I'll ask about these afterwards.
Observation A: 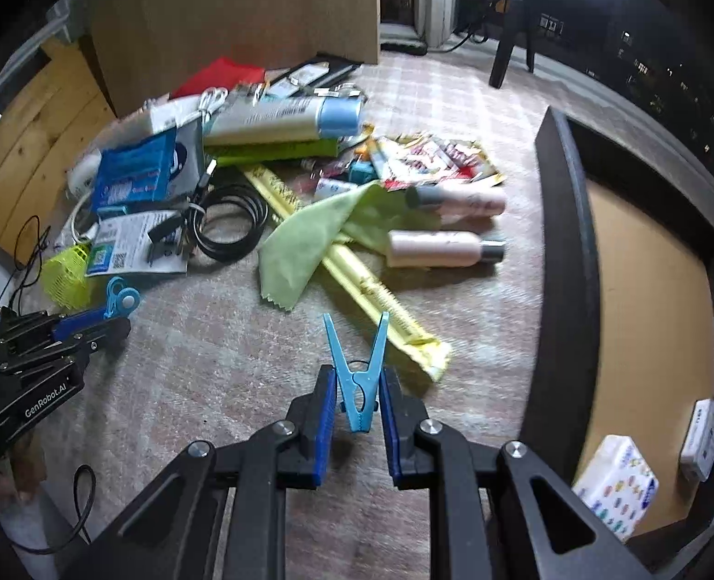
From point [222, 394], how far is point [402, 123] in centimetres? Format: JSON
{"value_cm": 24.4}
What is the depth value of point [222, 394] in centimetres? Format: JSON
{"value_cm": 13.9}
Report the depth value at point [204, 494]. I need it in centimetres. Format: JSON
{"value_cm": 4.7}
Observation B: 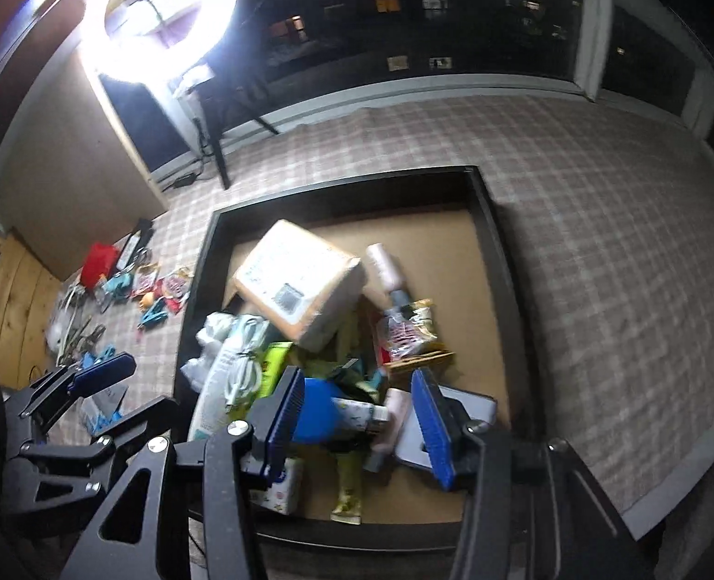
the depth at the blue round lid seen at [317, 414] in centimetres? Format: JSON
{"value_cm": 17.0}
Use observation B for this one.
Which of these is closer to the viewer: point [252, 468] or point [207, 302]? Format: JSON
{"value": "point [252, 468]"}
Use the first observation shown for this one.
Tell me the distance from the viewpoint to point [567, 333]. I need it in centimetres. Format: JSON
{"value_cm": 11.2}
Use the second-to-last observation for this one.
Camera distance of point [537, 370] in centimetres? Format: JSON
{"value_cm": 13.0}
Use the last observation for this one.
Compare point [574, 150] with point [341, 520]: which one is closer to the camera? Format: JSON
{"value": "point [341, 520]"}
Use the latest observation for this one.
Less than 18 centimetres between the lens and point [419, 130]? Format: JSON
{"value": false}
